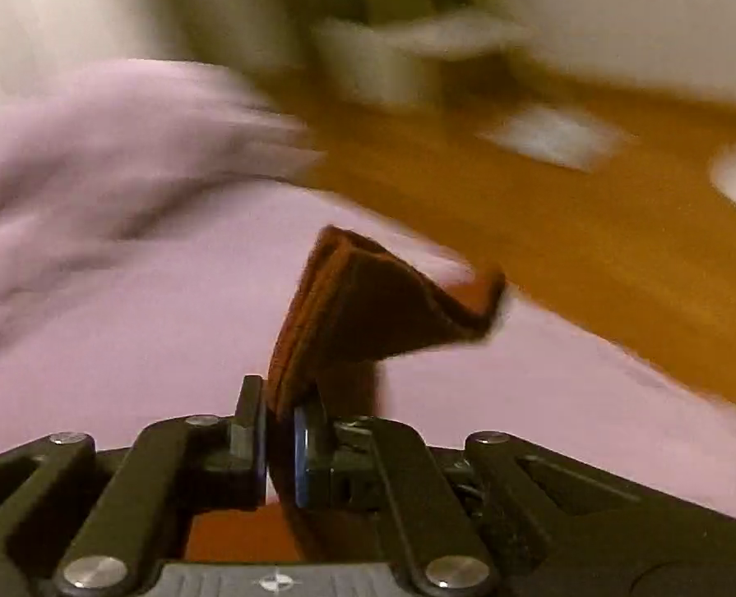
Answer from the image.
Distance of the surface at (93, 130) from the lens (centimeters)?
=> The depth is 60 centimeters.
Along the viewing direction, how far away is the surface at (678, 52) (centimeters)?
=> Approximately 142 centimeters.
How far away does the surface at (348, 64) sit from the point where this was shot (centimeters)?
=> 226 centimeters, roughly.
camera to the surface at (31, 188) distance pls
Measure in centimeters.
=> The camera is 61 centimeters from the surface at (31, 188).
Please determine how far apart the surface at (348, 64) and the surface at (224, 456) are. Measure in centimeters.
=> Best guess: 236 centimeters.
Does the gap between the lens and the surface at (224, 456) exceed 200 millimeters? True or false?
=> false
